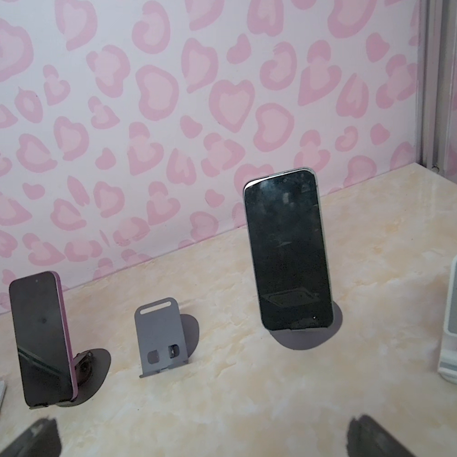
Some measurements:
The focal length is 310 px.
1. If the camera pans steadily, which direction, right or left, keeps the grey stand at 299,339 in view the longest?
right
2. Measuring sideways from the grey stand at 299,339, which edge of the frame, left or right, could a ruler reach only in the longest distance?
left
